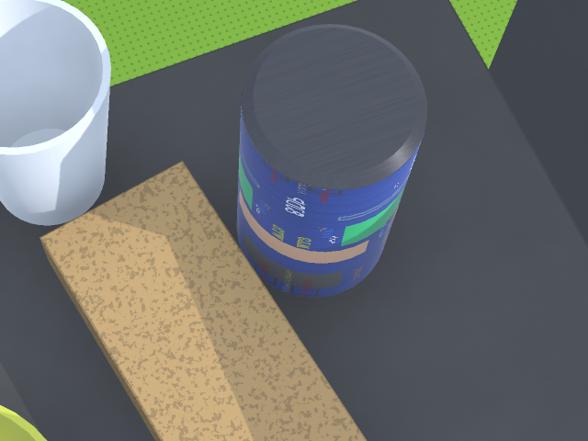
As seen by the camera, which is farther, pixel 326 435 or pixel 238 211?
pixel 238 211

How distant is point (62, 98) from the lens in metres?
0.509

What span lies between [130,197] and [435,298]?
0.458 feet

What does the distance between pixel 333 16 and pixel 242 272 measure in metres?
0.152

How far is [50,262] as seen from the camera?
0.505 m

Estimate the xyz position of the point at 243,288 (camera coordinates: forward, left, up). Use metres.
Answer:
(0.480, 0.021, -0.028)

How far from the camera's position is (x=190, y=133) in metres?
0.539

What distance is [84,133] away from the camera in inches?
17.36

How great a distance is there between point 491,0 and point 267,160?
116.2cm

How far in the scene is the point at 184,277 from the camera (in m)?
0.481

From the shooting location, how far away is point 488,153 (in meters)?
0.544

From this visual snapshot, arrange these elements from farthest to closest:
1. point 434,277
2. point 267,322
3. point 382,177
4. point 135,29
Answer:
point 135,29 > point 434,277 > point 267,322 > point 382,177

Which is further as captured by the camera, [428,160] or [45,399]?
[428,160]

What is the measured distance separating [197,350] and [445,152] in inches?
6.11

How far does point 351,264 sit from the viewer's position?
0.477 metres

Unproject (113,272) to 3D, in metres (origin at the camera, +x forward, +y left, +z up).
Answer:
(0.480, 0.074, -0.021)

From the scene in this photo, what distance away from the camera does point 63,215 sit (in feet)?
1.668
